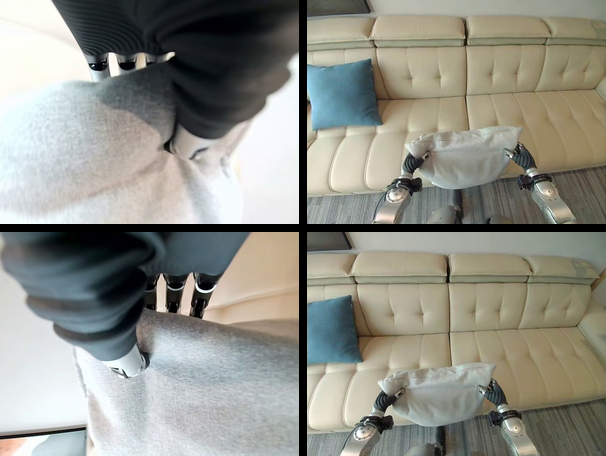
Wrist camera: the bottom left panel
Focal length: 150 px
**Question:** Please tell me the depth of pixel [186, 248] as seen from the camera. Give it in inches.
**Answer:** Pixel [186, 248] sits about 2.4in away.

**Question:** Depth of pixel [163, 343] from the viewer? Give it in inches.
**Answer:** About 4.6in from the camera.

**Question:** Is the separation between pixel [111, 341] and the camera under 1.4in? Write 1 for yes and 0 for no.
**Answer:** 0

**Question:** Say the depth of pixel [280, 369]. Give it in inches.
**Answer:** Looks like 4.4in.

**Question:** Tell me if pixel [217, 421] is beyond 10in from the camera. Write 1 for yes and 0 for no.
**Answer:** 0

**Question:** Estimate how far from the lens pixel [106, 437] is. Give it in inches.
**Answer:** About 4.9in.

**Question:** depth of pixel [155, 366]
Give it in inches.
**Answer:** 4.8in.

